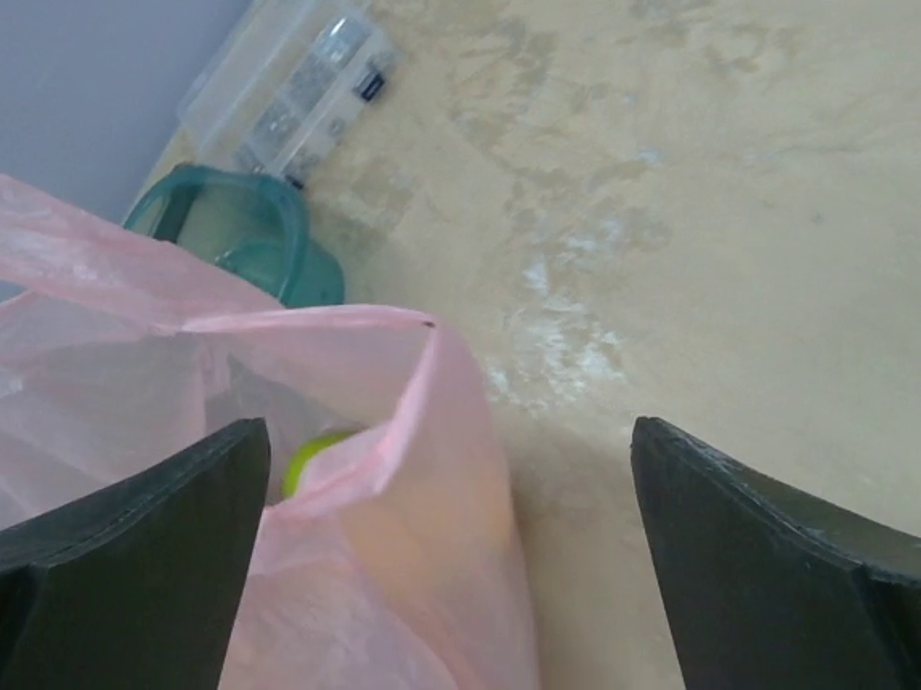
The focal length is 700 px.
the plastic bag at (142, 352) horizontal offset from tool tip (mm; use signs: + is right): -137
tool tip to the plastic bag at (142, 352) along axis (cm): 11.5
